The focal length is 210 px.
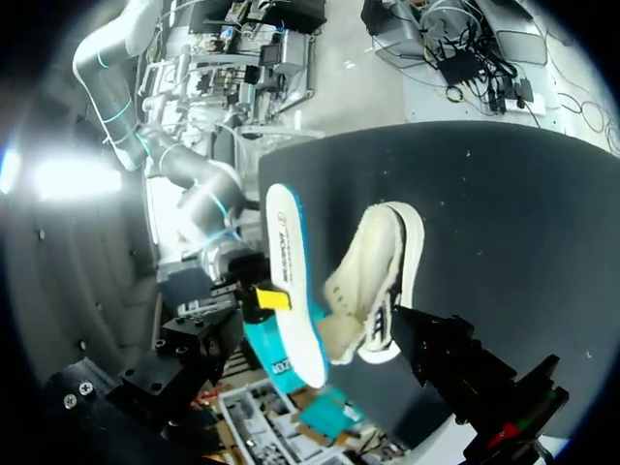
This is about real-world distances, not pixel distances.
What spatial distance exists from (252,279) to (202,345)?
0.699 ft

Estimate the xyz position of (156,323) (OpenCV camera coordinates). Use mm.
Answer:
(-3568, 1904, 3260)

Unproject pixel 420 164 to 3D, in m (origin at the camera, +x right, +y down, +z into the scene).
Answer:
(0.132, -0.093, 0.222)

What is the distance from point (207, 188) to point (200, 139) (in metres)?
4.683

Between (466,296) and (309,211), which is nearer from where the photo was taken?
(466,296)

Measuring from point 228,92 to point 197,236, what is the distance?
11.847 feet

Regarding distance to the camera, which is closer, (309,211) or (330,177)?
(330,177)

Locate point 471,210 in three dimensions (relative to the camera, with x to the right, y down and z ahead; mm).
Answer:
(173, -30, 178)

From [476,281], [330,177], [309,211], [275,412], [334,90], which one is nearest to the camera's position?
[476,281]

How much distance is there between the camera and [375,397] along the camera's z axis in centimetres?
36.4

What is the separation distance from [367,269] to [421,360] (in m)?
0.231

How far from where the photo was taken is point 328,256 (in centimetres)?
42.8

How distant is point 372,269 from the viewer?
293mm

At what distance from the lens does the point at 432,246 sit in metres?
0.230

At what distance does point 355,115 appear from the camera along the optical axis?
1.174 meters

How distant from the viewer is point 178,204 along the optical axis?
335mm

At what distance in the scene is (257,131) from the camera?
1.191 m

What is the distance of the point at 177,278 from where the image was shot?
154.1 cm

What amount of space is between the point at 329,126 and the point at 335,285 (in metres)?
1.463

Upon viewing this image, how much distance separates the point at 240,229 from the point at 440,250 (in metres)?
1.354

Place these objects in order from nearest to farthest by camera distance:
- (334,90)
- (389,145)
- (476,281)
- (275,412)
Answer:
(476,281) → (389,145) → (334,90) → (275,412)

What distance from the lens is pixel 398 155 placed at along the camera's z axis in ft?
0.809
